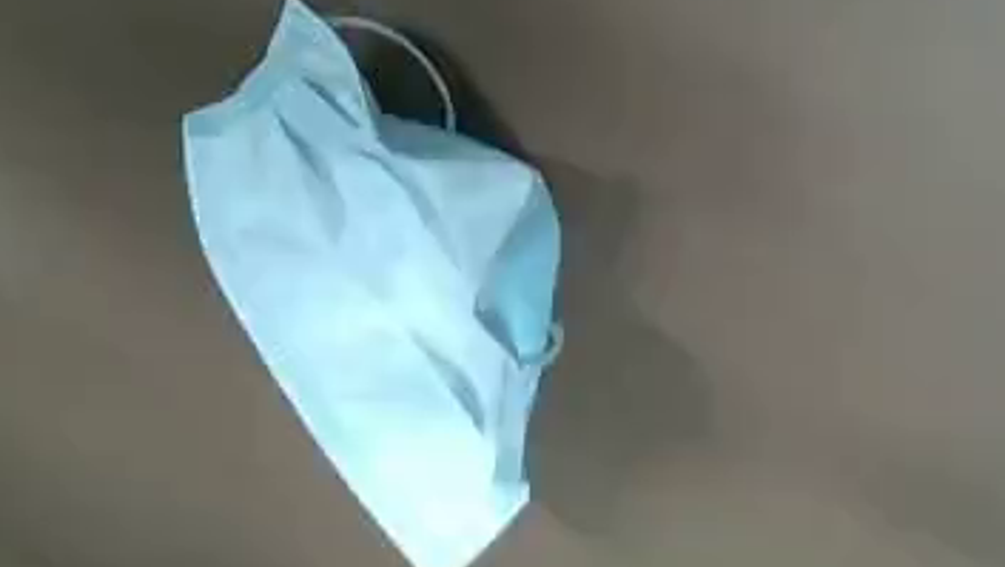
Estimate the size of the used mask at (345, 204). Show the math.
Real size ≈ 12.9 cm
Endpoints: (247, 77), (525, 435)
Size in the image = √((525 - 247)² + (435 - 77)²) = 453 px
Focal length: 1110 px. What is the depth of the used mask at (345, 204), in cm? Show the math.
Distance = focal length · real size / size in the image = 1110 · 12.9 / 453 = 31.6 cm
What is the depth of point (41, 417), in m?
0.440
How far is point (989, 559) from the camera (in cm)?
33.8
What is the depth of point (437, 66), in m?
0.310
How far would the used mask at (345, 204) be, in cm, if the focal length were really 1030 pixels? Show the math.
Distance = focal length · real size / size in the image = 1030 · 12.9 / 453 = 29.3 cm
